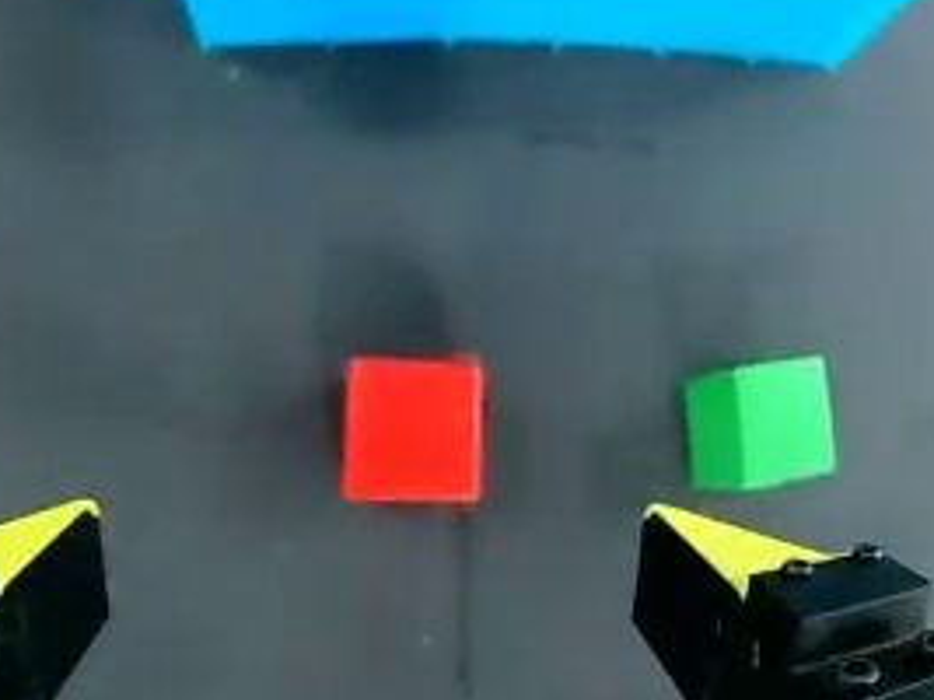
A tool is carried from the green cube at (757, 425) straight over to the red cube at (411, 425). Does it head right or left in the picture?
left
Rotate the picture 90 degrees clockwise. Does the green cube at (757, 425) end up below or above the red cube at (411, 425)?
below
